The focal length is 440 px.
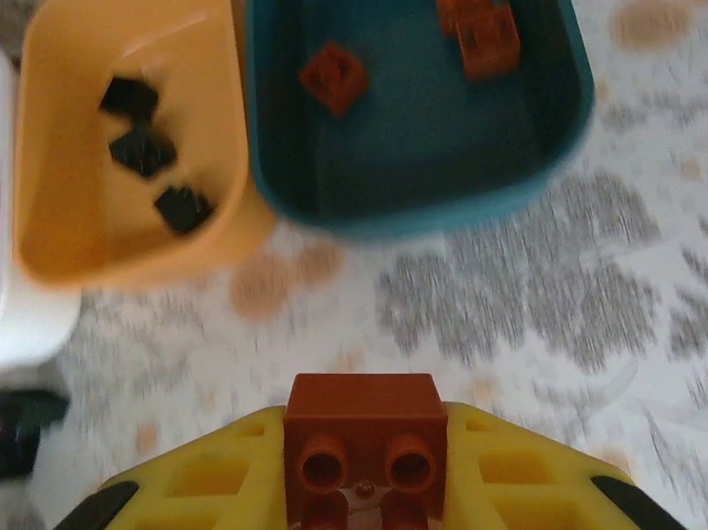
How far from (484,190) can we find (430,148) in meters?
0.090

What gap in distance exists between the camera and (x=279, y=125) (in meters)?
0.254

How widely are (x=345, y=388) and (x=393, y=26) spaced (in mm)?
285

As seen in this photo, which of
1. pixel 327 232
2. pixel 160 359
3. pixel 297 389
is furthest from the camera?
pixel 160 359

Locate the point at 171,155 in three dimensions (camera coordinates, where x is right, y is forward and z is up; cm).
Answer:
(-13.3, 31.6, 7.9)

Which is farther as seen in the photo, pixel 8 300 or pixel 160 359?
pixel 160 359

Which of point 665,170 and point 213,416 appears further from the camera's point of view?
point 213,416

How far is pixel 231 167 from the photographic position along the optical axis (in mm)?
306

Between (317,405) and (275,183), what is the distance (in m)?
0.167

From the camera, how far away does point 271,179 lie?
0.228m

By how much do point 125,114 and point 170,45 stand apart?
0.079m

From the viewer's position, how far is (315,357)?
0.847 feet

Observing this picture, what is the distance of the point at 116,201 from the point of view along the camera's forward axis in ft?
1.079

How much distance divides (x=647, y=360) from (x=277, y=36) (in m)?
0.281

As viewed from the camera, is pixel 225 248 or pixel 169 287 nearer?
pixel 225 248

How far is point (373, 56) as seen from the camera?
0.297 metres

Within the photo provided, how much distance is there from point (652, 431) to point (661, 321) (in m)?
0.052

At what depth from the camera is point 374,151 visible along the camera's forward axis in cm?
27.7

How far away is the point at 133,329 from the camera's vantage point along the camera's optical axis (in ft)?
0.987

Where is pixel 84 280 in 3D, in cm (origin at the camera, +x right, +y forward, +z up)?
(-14.8, 23.8, -0.9)

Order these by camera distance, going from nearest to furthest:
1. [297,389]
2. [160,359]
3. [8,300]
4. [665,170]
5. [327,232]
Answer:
[297,389]
[327,232]
[665,170]
[8,300]
[160,359]

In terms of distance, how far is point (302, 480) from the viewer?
7.6 centimetres

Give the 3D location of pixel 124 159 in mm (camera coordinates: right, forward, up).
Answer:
(-158, 299, 73)
